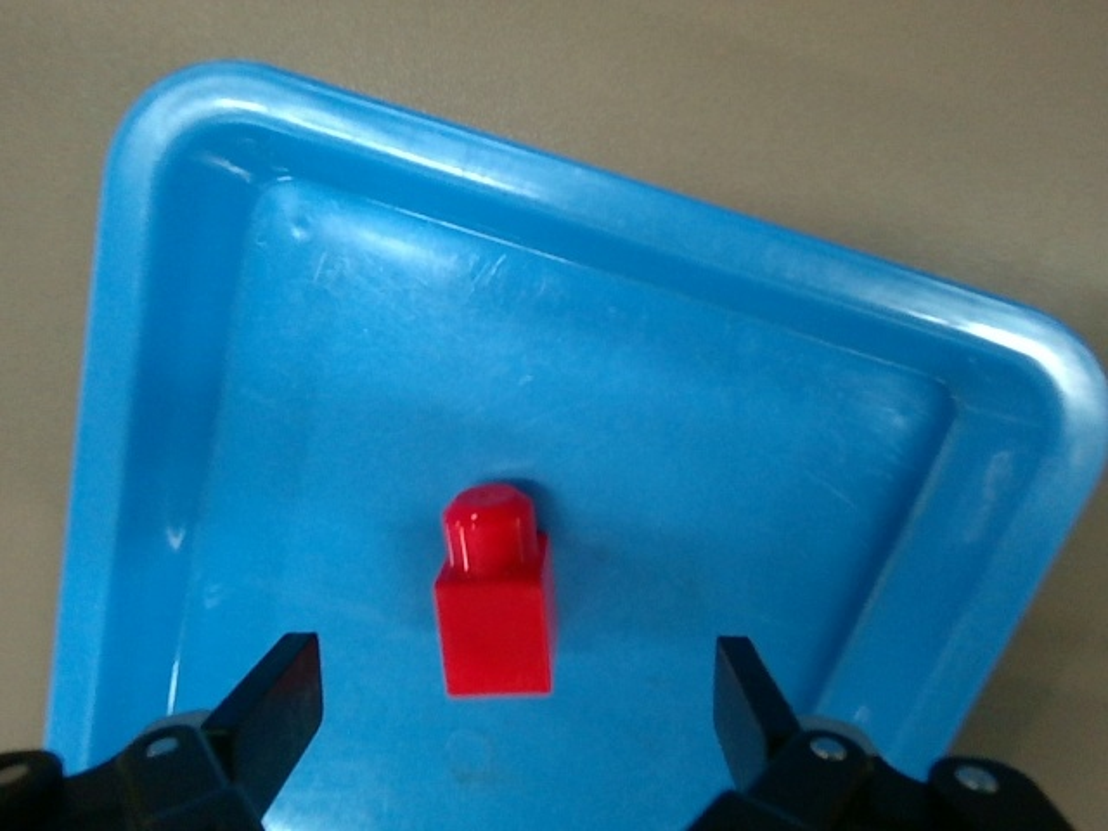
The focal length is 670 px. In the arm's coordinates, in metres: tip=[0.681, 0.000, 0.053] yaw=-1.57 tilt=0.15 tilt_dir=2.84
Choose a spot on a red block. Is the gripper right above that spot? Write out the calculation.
Red block: pixel (494, 587)
Going straight down, the gripper lands at: (525, 631)
Gap right in the picture ≈ -0.009 m
Gap up in the picture ≈ 0.014 m
Picture right, in the arm's axes = (cos(yaw), sin(yaw)) = (cos(-1.57), sin(-1.57)) = (0.001, -1.000)
Picture up, in the arm's axes = (-sin(yaw), cos(yaw)) = (1.000, 0.001)
Move = gap right × picture right + gap up × picture up = -0.009 × (0.001, -1.000) + 0.014 × (1.000, 0.001) = (0.014, 0.009) m
Target = tip + move = (0.681, 0.000) + (0.014, 0.009) = (0.695, 0.009) m
Length of the move = √(0.014² + 0.009²) = 0.017 m
Lined up (within 0.02 m)? 0.017 < 0.02, so yes
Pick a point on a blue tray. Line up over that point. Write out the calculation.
Blue tray: pixel (814, 449)
Going straight down, the gripper lands at: (525, 631)
Gap right in the picture ≈ 0.084 m
Gap up in the picture ≈ 0.044 m
Picture right, in the arm's axes = (cos(yaw), sin(yaw)) = (cos(-1.57), sin(-1.57)) = (0.001, -1.000)
Picture up, in the arm's axes = (-sin(yaw), cos(yaw)) = (1.000, 0.001)
Move = gap right × picture right + gap up × picture up = 0.084 × (0.001, -1.000) + 0.044 × (1.000, 0.001) = (0.044, -0.084) m
Target = tip + move = (0.681, 0.000) + (0.044, -0.084) = (0.725, -0.084) m
Length of the move = √(0.044² + (-0.084)²) = 0.095 m
Already lined up (within 0.02 m)? 0.095 ≥ 0.02, so no
